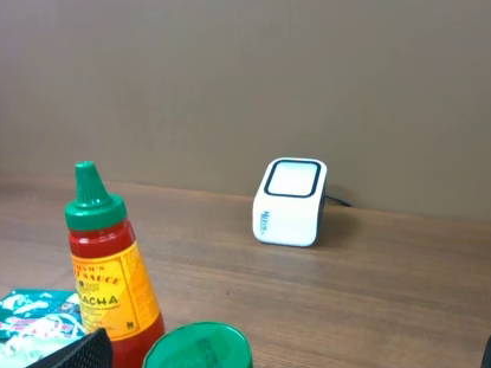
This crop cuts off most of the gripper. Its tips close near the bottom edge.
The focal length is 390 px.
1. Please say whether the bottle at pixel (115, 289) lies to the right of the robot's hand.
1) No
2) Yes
1) No
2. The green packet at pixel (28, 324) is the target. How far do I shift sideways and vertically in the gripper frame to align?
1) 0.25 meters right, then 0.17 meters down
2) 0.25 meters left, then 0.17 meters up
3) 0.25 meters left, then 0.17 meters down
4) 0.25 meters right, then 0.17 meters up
3) 0.25 meters left, then 0.17 meters down
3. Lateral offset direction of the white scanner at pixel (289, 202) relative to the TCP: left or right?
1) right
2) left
2) left
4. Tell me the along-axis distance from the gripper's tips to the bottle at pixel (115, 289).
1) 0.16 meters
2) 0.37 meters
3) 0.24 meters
1) 0.16 meters
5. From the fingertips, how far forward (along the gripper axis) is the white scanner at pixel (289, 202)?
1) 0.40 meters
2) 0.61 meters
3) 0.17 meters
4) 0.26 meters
1) 0.40 meters
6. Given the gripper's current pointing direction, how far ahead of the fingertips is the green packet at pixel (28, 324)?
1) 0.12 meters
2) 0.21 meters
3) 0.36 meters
2) 0.21 meters
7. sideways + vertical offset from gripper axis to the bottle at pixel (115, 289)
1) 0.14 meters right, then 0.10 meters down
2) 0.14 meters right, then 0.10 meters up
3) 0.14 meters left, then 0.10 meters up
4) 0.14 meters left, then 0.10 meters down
4) 0.14 meters left, then 0.10 meters down
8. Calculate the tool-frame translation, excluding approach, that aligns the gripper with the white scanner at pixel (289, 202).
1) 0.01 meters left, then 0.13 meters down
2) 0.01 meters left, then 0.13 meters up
1) 0.01 meters left, then 0.13 meters down
